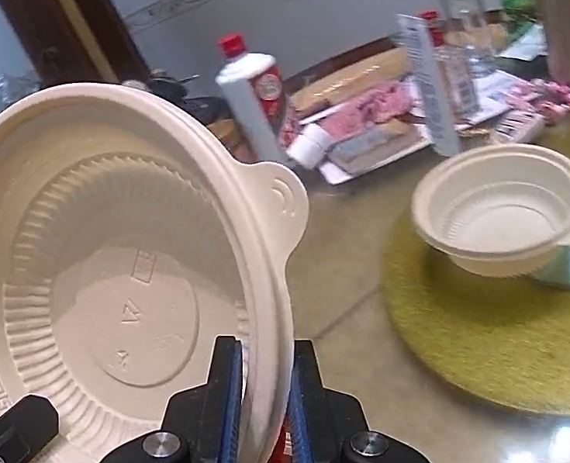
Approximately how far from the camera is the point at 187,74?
78.75 inches

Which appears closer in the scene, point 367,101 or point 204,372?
point 204,372

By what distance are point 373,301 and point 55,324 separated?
0.30m

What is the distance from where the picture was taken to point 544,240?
29.3 centimetres

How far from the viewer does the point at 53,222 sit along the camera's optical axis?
0.17m

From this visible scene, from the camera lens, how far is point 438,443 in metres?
0.29

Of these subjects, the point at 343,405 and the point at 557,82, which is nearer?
the point at 343,405

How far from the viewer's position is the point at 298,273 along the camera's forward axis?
1.607 feet

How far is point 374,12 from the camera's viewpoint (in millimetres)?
1585

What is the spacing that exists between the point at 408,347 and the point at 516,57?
1.613 feet

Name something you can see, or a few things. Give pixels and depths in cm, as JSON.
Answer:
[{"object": "smaller beige bowl", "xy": [502, 215], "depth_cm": 39.8}, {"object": "flask", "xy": [561, 13], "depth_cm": 46.1}, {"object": "green turntable", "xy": [557, 354], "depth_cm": 28.4}, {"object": "white liquor bottle", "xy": [250, 91], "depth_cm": 55.5}, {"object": "large beige ribbed bowl", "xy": [107, 269], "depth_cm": 17.3}]

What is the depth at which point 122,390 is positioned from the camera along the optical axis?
0.17 metres

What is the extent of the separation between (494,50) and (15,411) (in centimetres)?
70.8

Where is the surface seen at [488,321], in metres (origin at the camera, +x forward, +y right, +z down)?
(0.331, 0.152, 0.067)

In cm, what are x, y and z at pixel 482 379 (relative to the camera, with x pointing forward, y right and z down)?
(29.6, 13.6, 10.1)

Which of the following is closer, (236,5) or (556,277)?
(556,277)

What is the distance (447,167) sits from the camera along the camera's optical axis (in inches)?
15.99

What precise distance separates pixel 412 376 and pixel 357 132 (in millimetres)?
347
